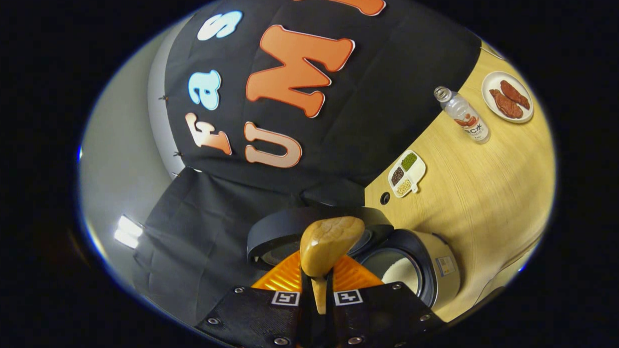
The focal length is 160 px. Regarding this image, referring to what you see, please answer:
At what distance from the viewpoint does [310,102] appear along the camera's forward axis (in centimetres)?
51.3

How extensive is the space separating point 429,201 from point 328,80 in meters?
0.527

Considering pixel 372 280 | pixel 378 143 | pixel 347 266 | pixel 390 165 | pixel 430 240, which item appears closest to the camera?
pixel 372 280

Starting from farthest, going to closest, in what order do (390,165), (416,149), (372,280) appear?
(390,165) > (416,149) > (372,280)

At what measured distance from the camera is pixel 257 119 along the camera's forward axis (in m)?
0.606

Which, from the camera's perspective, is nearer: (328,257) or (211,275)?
(328,257)

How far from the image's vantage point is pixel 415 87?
1.191 ft

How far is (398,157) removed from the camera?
0.627m

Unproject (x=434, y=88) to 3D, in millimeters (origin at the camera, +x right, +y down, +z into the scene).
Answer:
(413, -330, 334)

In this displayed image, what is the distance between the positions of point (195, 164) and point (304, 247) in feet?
3.945

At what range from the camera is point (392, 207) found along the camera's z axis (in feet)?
1.768

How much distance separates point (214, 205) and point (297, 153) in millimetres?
636

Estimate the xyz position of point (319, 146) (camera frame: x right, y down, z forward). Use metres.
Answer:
(0.042, -0.133, 0.670)

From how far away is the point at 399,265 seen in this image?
265 millimetres

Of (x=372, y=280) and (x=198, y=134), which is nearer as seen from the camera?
(x=372, y=280)

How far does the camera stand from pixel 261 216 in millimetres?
861

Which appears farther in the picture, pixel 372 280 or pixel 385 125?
pixel 385 125

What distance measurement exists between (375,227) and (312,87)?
49.8 cm

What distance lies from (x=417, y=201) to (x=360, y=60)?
531mm

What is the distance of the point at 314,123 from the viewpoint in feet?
1.914

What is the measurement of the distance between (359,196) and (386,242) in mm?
620

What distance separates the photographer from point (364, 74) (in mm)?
388

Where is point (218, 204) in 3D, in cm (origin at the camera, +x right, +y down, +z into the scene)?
(-55.8, 21.2, 85.7)
